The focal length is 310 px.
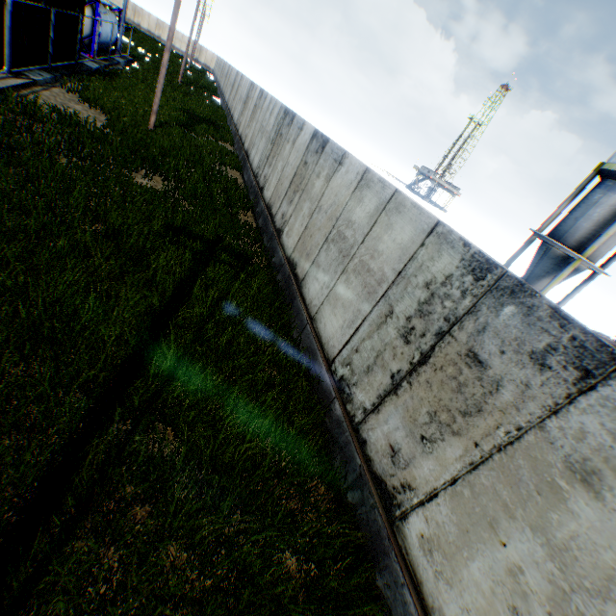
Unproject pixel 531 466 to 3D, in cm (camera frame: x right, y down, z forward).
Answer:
(191, 135, 263)

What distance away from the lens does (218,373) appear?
16.7 feet

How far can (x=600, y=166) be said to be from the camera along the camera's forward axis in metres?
17.9

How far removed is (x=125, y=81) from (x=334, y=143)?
60.4ft

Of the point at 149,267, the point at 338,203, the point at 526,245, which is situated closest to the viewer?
the point at 149,267

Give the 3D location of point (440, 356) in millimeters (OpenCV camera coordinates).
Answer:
(1558, 572, 3625)

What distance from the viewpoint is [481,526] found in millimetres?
2855

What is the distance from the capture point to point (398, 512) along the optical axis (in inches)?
143

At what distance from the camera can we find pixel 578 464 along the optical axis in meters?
2.38

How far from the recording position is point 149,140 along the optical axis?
12070 mm

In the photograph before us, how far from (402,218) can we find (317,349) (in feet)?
9.07

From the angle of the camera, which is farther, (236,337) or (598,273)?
(598,273)

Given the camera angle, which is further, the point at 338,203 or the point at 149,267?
the point at 338,203

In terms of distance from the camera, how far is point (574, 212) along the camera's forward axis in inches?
729

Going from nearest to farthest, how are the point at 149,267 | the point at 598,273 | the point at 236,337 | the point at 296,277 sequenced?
the point at 236,337 → the point at 149,267 → the point at 296,277 → the point at 598,273

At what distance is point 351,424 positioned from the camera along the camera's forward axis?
4648 mm

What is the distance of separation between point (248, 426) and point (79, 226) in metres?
5.06

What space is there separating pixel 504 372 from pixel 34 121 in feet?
42.0

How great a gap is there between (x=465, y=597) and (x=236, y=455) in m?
2.70

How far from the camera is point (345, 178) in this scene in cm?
653

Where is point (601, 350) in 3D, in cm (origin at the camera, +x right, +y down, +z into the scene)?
(230, 34, 242)

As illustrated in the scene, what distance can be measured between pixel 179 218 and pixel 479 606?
929 centimetres

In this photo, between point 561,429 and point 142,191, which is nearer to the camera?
point 561,429
